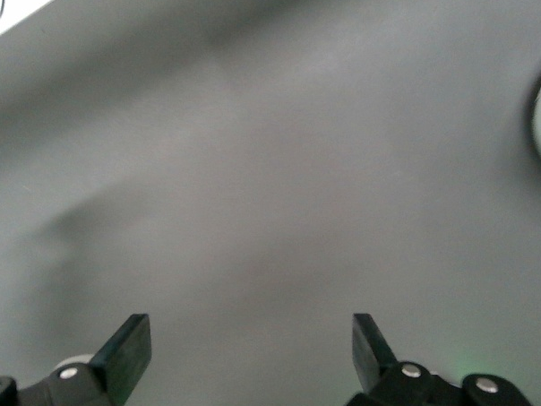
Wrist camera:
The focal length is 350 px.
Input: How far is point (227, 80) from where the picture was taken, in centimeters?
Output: ~57.7 cm.
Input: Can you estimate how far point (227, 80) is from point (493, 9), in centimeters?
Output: ~41.5 cm.
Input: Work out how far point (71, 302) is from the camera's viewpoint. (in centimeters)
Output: ~71.5 cm.
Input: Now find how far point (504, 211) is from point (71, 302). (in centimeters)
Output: ~84.5 cm.
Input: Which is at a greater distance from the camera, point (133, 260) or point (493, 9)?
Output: Point (133, 260).
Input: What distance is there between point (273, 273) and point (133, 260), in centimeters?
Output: ~27.6 cm.
